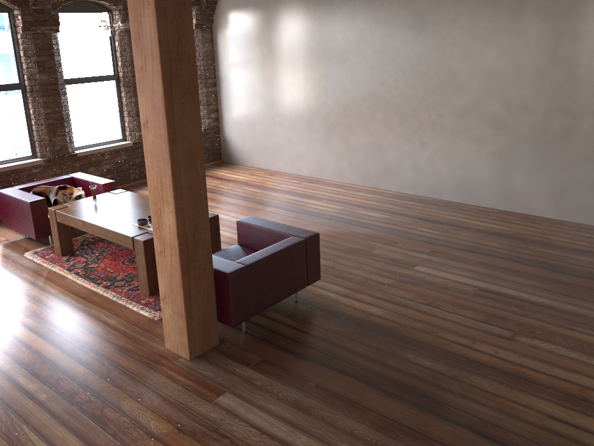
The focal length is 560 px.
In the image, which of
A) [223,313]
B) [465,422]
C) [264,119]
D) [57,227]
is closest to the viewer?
[465,422]

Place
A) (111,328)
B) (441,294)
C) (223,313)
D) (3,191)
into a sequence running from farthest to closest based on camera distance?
(3,191), (441,294), (111,328), (223,313)

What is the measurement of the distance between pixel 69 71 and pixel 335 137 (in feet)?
13.3

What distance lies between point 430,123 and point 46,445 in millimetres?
5882

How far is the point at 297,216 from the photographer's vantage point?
7.23 metres

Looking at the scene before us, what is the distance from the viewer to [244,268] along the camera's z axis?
4266 millimetres

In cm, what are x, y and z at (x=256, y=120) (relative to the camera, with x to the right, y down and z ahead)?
(-70, -176, 962)

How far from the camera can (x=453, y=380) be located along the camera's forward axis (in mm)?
3841

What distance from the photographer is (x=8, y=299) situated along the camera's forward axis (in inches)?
207

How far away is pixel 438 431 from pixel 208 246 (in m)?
1.94

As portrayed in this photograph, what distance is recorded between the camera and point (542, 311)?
15.3 ft

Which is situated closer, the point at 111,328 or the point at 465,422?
the point at 465,422

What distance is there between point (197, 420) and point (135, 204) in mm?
3129

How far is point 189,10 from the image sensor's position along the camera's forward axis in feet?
11.7

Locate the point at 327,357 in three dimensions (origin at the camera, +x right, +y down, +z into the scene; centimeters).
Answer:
(22, 97, 415)

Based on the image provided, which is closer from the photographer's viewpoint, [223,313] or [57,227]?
[223,313]

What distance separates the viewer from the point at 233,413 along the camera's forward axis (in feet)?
11.8

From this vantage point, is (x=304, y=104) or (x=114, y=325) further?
(x=304, y=104)

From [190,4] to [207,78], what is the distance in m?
6.43

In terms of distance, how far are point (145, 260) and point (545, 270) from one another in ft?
12.3

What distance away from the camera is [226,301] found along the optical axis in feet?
14.0

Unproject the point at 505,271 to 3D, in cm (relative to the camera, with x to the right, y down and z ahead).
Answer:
(200, 46, 544)

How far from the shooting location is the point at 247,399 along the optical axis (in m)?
3.73
